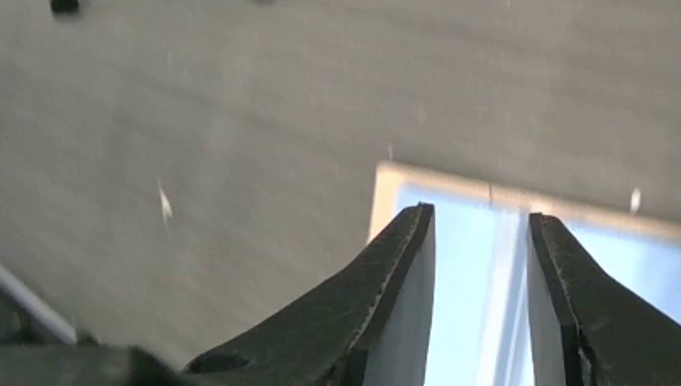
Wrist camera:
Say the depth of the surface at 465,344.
11.3 inches.
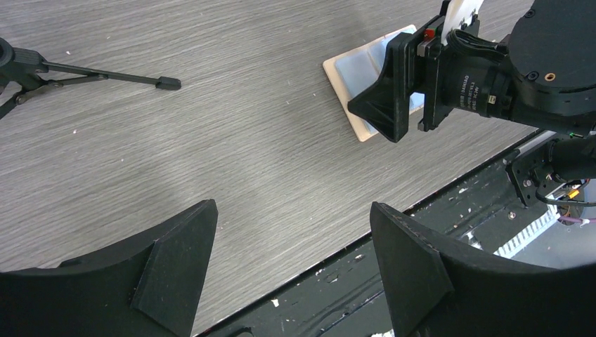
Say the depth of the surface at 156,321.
3.4 inches.
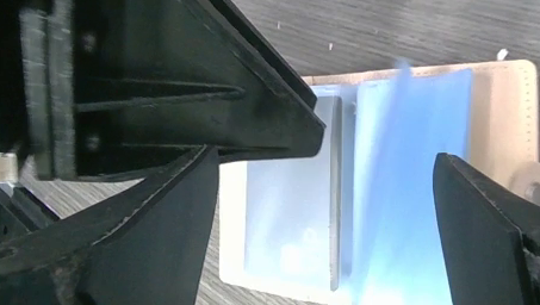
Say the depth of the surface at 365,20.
9.0 inches.
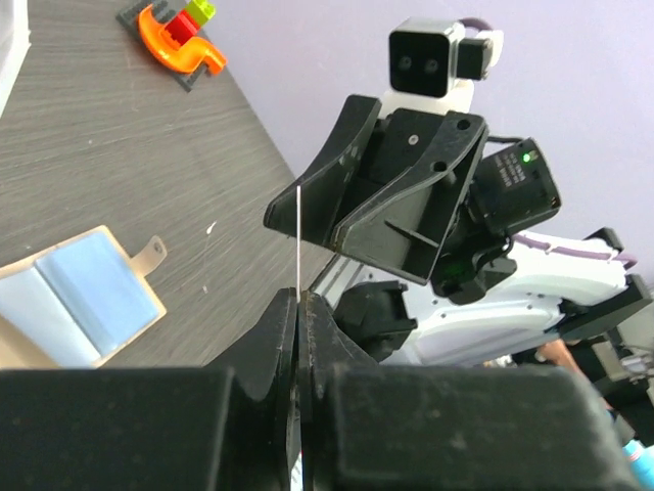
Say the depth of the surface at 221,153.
24.7 inches.
